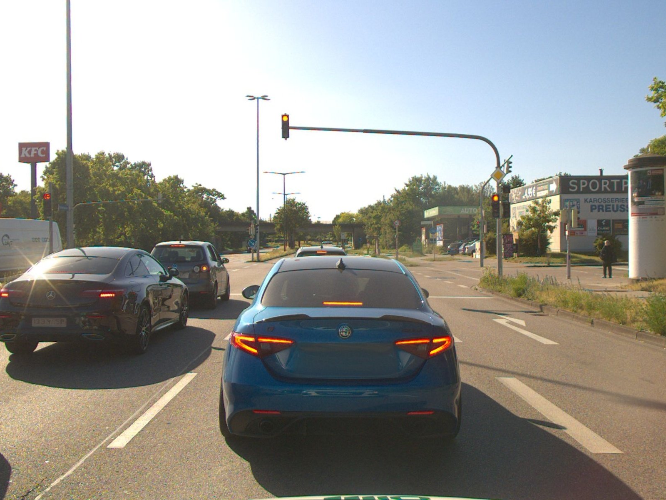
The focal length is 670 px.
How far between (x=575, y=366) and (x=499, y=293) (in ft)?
41.9

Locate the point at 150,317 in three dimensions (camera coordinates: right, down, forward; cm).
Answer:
(-262, 92, 968)

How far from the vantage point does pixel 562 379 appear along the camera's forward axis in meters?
7.96

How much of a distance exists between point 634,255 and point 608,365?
1532cm

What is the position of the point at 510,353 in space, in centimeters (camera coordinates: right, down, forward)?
(260, 145, 979)

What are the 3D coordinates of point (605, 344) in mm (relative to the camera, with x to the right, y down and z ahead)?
(4518, 1489, 11102)

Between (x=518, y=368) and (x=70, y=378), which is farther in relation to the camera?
(x=518, y=368)

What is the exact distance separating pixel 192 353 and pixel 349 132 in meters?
16.3

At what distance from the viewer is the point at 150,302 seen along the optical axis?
31.9ft

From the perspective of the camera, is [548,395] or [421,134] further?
[421,134]

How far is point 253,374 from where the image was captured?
4.59 meters

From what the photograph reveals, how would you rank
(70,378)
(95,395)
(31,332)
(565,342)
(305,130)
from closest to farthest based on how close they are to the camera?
(95,395), (70,378), (31,332), (565,342), (305,130)

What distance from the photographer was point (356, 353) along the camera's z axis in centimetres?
466

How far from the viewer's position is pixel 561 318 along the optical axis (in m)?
15.1

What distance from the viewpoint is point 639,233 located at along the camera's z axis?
22.6 metres

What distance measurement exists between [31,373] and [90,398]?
71.3 inches

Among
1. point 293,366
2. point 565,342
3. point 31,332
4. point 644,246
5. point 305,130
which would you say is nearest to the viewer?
point 293,366

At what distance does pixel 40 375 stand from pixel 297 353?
190 inches

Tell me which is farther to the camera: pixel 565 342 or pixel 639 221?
pixel 639 221

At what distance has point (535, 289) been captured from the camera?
19.4 metres

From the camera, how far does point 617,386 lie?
756 centimetres

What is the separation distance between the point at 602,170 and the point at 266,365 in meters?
55.9

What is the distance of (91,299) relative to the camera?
28.0ft
